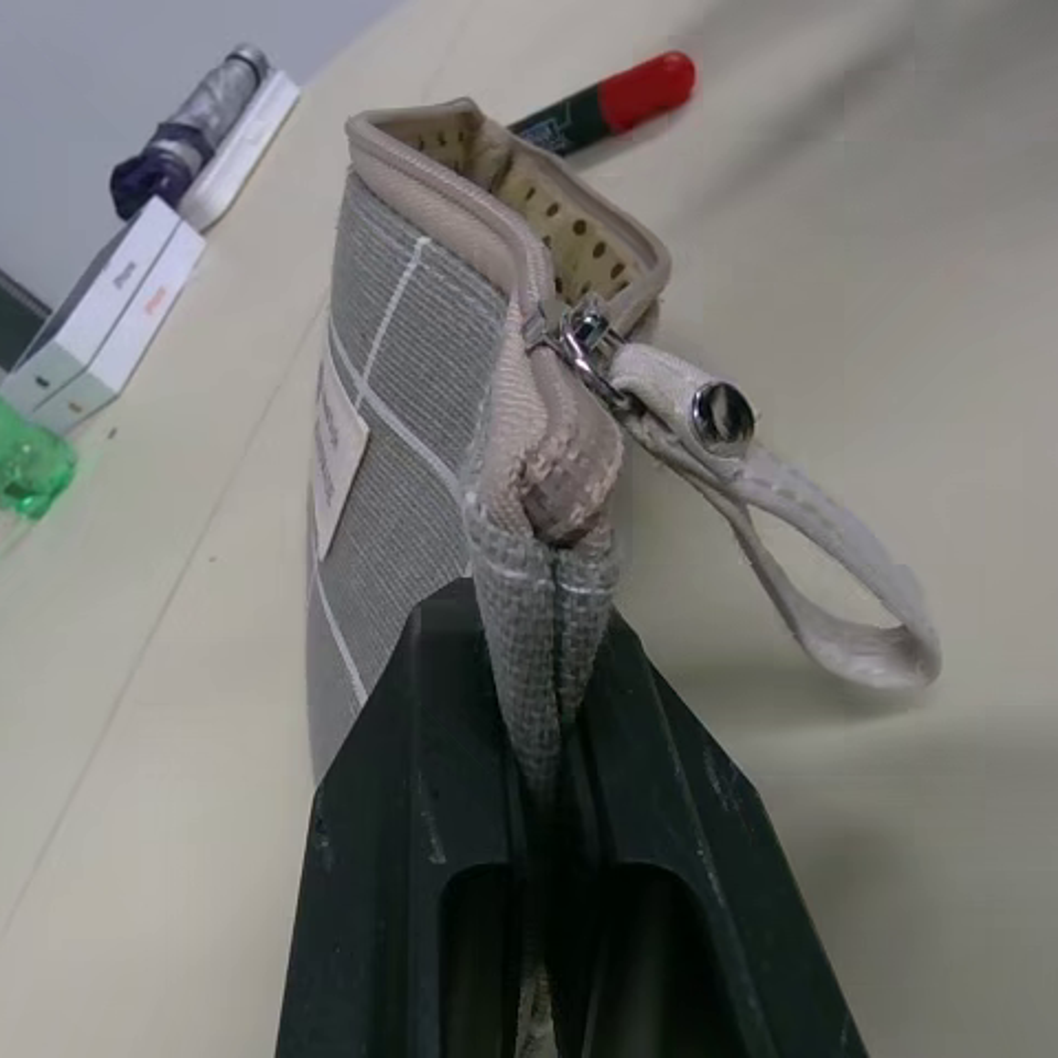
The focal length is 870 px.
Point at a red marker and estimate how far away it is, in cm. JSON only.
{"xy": [611, 100], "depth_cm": 29.3}
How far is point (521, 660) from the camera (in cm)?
6.4
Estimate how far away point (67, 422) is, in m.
0.609
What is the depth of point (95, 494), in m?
0.490
